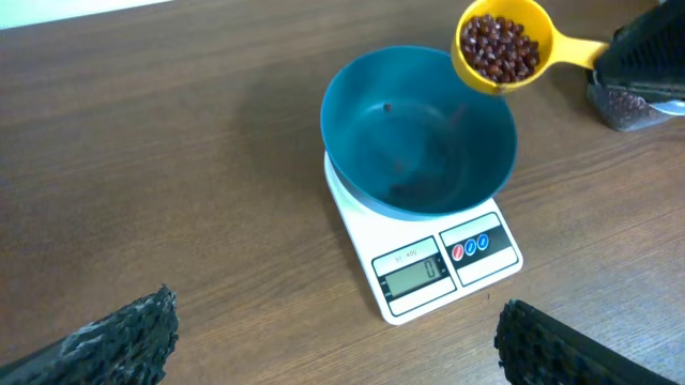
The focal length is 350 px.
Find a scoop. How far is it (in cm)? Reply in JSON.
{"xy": [562, 48], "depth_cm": 22.7}
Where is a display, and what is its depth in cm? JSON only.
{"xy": [420, 273], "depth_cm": 32.7}
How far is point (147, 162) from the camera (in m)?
0.370
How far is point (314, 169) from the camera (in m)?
0.383
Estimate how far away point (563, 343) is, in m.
0.072
